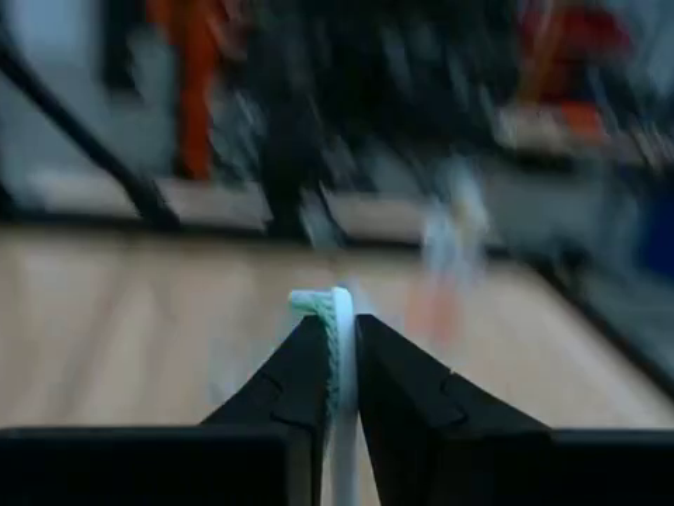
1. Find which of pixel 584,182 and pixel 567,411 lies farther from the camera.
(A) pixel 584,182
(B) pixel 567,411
A
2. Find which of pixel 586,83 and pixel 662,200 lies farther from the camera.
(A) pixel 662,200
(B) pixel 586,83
B
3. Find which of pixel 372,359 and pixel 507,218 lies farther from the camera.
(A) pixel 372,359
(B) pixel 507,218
B
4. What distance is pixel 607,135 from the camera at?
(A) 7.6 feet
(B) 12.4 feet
A
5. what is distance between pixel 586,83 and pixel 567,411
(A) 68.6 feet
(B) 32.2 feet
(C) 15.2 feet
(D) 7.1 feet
C
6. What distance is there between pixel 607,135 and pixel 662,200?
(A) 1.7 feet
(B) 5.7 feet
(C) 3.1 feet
C
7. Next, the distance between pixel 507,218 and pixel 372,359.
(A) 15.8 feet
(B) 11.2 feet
B
